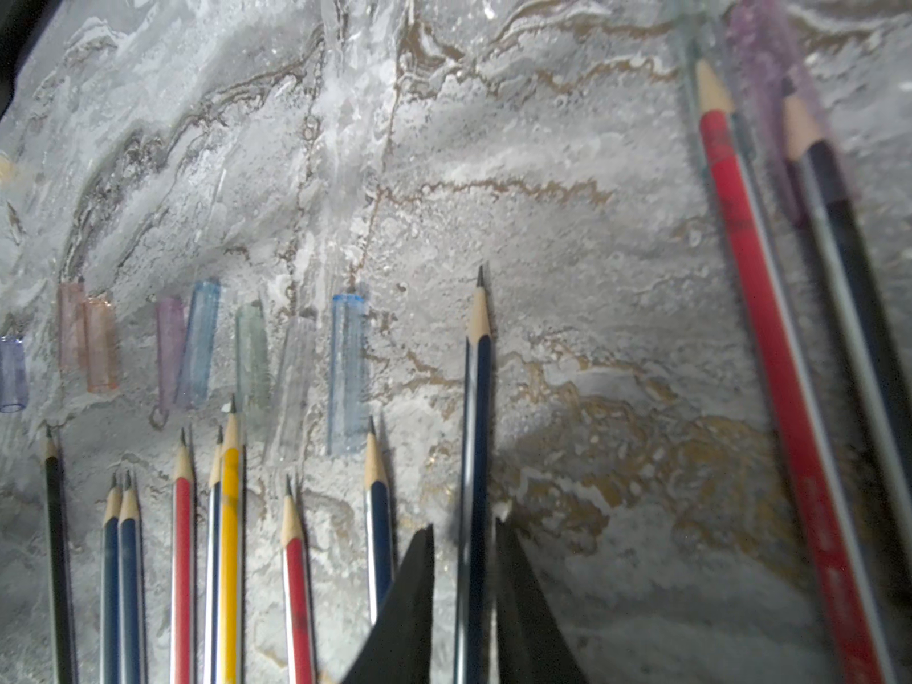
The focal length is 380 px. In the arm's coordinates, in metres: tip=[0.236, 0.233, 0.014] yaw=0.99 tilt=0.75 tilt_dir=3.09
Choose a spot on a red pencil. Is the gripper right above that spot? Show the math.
Red pencil: pixel (296, 573)
Spot straight below the gripper: (472, 553)
Error right in the picture ≈ -0.065 m
Error up in the picture ≈ -0.016 m
Picture right, in the arm's axes = (cos(yaw), sin(yaw)) = (cos(0.99), sin(0.99)) = (0.549, 0.836)
Picture up, in the arm's axes = (-sin(yaw), cos(yaw)) = (-0.836, 0.549)
Move = error right * picture right + error up * picture up = -0.065 * (0.549, 0.836) + (-0.016) * (-0.836, 0.549) = (-0.022, -0.063) m
Target = tip + move = (0.236, 0.233) + (-0.022, -0.063) = (0.214, 0.170) m
Length of the move = sqrt((-0.022)^2 + (-0.063)^2) = 0.067 m
Lined up (within 0.02 m)? 0.067 >= 0.02, so no
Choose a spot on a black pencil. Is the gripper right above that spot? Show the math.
Black pencil: pixel (862, 297)
Spot straight below the gripper: (472, 553)
Error right in the picture ≈ 0.079 m
Error up in the picture ≈ 0.052 m
Picture right, in the arm's axes = (cos(yaw), sin(yaw)) = (cos(0.99), sin(0.99)) = (0.549, 0.836)
Picture up, in the arm's axes = (-sin(yaw), cos(yaw)) = (-0.836, 0.549)
Move = error right * picture right + error up * picture up = 0.079 * (0.549, 0.836) + 0.052 * (-0.836, 0.549) = (0.000, 0.095) m
Target = tip + move = (0.236, 0.233) + (0.000, 0.095) = (0.236, 0.328) m
Length of the move = sqrt(0.000^2 + 0.095^2) = 0.095 m
Lined up (within 0.02 m)? 0.095 >= 0.02, so no
